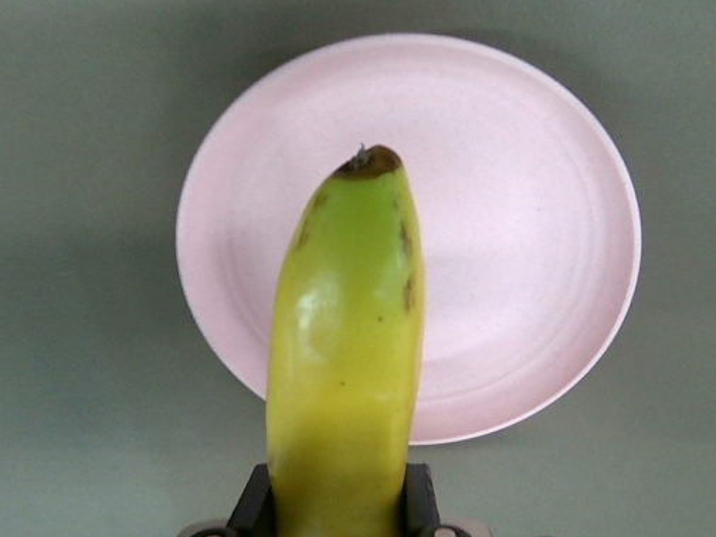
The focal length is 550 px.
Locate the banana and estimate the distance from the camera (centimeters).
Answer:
(345,362), 12.3 centimeters

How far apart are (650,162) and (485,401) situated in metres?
0.135

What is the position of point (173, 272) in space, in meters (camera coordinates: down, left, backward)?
(0.002, 0.092, -0.277)

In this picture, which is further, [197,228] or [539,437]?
[539,437]

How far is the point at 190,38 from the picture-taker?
22.3 centimetres

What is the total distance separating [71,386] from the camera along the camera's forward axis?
322mm

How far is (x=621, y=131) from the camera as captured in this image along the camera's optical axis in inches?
8.76

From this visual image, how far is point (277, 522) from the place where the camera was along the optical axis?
141mm

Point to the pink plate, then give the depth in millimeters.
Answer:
[516,261], 249 millimeters

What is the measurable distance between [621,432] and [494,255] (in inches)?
5.48

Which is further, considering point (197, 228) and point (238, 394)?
point (238, 394)

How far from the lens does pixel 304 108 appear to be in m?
0.223

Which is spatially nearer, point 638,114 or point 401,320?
point 401,320

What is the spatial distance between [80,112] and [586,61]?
211 millimetres

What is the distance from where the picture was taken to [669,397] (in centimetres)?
28.3

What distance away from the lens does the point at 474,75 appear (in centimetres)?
20.9

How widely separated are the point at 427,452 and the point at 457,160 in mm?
178

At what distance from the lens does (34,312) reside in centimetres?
29.8

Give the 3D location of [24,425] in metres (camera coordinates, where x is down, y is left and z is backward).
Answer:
(0.098, 0.207, -0.342)
